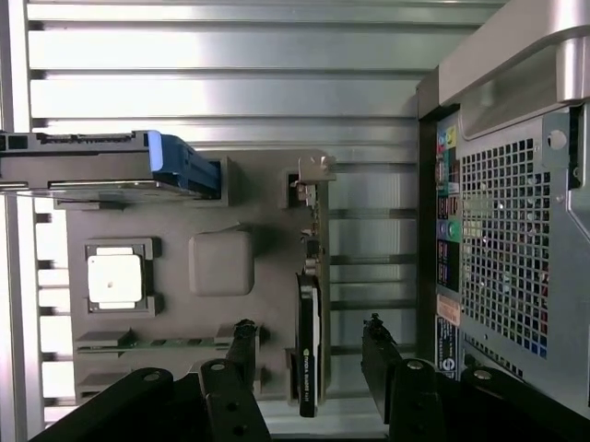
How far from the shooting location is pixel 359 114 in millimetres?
309

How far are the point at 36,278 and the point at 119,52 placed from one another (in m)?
0.20

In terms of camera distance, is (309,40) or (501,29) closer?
(501,29)

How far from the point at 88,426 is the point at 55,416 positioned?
0.31 meters

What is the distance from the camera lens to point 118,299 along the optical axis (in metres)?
0.29

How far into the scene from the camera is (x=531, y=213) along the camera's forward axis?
0.619 ft

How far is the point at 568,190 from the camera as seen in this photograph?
0.16m

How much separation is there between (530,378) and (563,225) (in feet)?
0.28

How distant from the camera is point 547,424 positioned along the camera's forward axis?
0.07m

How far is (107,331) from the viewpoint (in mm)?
298

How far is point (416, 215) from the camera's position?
0.31m

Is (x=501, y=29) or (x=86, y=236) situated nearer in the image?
(x=501, y=29)

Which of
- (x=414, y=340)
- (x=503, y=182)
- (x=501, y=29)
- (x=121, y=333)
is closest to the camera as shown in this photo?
(x=501, y=29)

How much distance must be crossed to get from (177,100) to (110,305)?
0.581 feet

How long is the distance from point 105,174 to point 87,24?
0.23 metres

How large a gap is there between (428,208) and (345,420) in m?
0.20

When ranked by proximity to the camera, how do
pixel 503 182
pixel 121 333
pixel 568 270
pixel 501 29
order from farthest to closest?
pixel 121 333, pixel 503 182, pixel 501 29, pixel 568 270

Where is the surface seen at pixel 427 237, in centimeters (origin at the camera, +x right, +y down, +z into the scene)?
(10.9, 1.0, 29.8)

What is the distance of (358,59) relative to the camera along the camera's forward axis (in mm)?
307

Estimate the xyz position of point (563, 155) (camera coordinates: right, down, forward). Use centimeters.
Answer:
(12.0, -3.1, 16.0)

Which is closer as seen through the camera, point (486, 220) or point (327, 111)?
point (486, 220)

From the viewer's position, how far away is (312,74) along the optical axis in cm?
30.7

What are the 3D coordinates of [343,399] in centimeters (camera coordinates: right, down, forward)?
(4.4, 15.4, 32.0)
